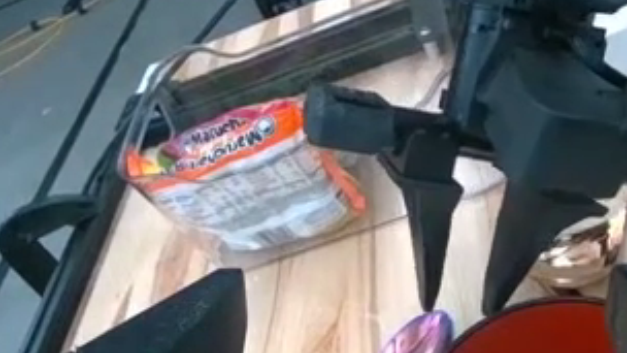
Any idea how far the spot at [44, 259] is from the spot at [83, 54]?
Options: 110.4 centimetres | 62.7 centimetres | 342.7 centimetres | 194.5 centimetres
342.7 centimetres
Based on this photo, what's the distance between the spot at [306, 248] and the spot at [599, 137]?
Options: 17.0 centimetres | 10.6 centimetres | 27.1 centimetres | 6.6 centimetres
27.1 centimetres
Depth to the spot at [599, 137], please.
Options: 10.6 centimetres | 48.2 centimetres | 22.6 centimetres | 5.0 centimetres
22.6 centimetres
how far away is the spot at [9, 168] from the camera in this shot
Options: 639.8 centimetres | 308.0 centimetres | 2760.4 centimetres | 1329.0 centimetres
308.0 centimetres
